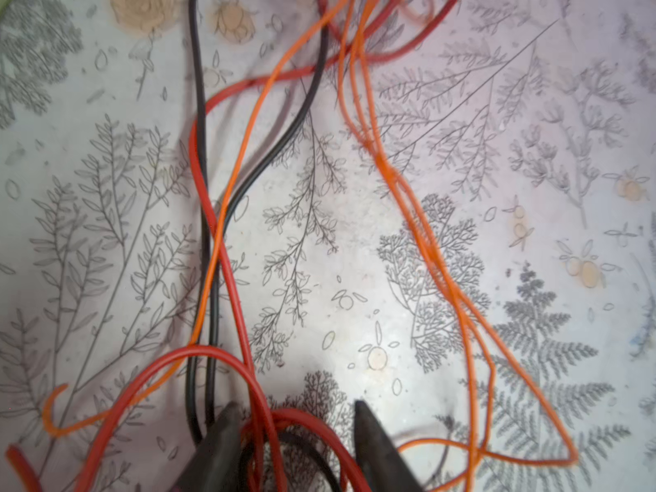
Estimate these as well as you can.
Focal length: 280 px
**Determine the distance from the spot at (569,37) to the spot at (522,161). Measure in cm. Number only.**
8.6

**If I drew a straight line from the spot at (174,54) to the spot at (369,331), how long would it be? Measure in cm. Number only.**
14.1

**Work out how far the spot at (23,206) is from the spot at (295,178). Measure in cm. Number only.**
10.4

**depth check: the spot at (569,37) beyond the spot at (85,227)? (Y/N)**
Y.

